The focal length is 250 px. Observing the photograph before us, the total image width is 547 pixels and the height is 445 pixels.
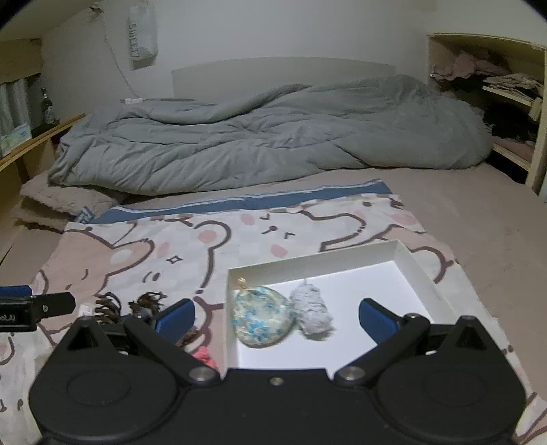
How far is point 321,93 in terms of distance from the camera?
38.07 inches

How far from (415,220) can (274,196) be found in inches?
15.01

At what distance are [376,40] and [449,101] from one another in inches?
20.04

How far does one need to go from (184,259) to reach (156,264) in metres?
0.07

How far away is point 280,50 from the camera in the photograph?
100.1 cm

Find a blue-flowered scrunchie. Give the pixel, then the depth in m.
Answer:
[265,317], 0.356 m

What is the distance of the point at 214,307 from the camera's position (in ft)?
1.35

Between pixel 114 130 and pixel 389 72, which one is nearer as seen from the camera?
pixel 114 130

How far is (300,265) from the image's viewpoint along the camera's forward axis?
0.43 metres

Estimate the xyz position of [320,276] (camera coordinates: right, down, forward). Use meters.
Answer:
(0.074, 0.069, 0.448)

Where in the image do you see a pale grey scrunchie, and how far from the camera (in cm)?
[313,313], 34.0 cm

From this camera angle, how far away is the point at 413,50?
99.7cm

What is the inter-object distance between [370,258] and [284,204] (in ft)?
0.95

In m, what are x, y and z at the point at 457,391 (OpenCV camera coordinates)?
(0.042, 0.036, 0.041)

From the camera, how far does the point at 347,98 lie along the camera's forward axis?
0.95 metres

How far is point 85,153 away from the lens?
634 mm

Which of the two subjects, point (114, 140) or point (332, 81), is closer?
point (114, 140)

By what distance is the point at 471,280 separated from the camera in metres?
0.41

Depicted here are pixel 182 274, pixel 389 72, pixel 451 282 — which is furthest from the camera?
pixel 389 72
